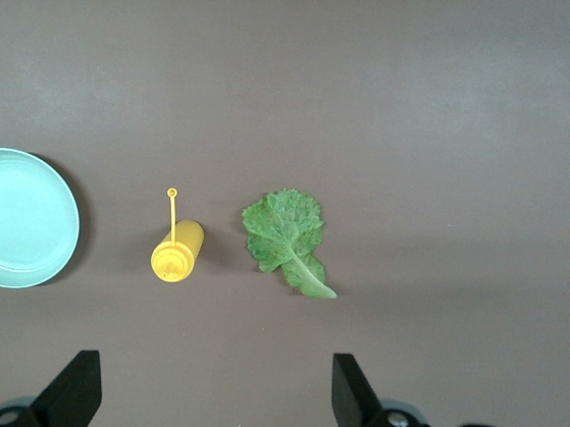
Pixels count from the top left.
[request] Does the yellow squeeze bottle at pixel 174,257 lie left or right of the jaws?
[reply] left
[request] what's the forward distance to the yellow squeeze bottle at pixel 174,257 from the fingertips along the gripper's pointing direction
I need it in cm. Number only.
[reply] 26.0
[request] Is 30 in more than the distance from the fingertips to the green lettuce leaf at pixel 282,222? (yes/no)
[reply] yes
